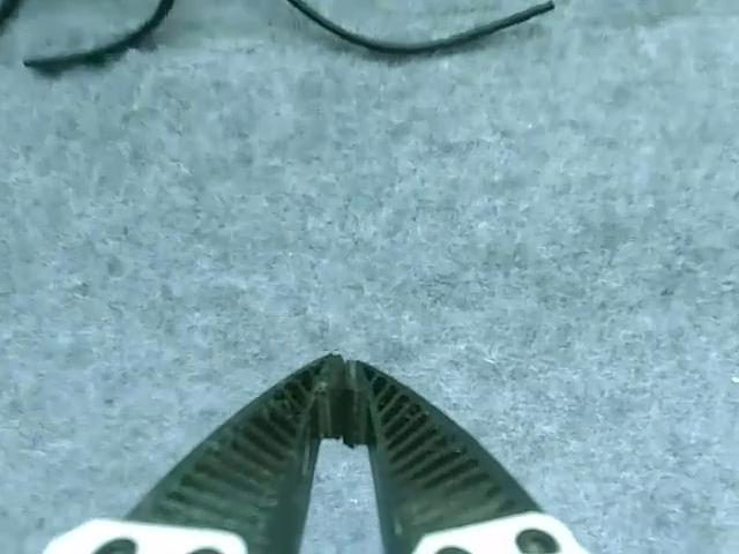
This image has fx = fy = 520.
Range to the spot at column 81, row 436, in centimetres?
19.7 centimetres

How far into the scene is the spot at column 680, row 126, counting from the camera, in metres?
0.181 metres

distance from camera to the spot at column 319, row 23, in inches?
7.3 inches

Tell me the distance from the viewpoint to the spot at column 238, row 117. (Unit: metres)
0.190 metres

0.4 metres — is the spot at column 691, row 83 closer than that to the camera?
Yes

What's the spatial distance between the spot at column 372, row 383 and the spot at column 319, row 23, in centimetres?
13.5 centimetres

